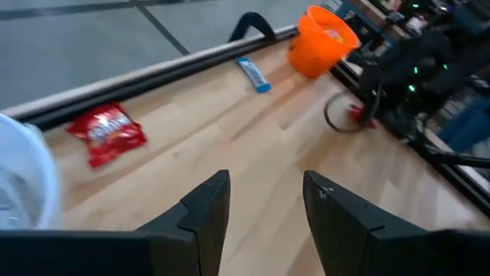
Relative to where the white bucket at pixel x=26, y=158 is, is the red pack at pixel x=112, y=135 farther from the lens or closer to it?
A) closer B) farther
B

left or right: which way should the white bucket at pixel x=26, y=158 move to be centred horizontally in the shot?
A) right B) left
A

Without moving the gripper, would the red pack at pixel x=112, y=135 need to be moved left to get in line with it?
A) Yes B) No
B

